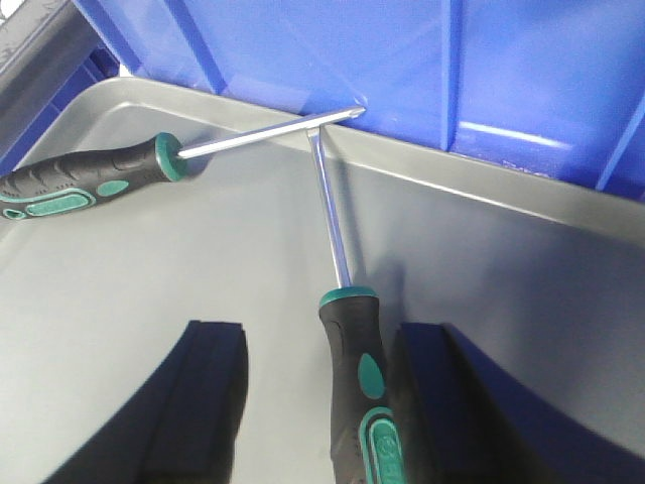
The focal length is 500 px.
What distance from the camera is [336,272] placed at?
21.9cm

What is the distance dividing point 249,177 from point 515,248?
0.135 m

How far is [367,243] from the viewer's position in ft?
0.757

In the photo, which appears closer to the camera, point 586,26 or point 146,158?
point 586,26

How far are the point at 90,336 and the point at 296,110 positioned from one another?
6.09 inches

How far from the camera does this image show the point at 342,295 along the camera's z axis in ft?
0.632

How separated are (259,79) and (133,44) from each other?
89mm

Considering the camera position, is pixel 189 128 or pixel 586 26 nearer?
pixel 586 26

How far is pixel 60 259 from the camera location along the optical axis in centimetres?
26.6

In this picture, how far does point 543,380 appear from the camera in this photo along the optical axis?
0.627 feet

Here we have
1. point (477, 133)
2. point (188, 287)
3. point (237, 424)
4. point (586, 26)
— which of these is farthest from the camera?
point (188, 287)

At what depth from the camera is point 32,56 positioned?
345 mm

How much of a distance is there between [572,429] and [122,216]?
0.806 ft

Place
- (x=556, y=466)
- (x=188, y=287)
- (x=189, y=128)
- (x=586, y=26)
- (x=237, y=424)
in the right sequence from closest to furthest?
1. (x=556, y=466)
2. (x=237, y=424)
3. (x=586, y=26)
4. (x=188, y=287)
5. (x=189, y=128)

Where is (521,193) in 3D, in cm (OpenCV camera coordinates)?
(8.7, -1.4, 21.9)

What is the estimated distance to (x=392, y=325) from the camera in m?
0.212

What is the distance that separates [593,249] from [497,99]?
74mm

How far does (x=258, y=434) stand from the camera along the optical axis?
20.5 cm

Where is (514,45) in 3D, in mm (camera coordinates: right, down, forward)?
(66, -62, 173)

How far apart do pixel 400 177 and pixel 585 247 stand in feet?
0.279

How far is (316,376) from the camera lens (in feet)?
0.688

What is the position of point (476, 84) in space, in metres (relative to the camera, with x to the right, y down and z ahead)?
(0.060, -0.055, 0.197)

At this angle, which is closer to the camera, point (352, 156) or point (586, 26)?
point (586, 26)
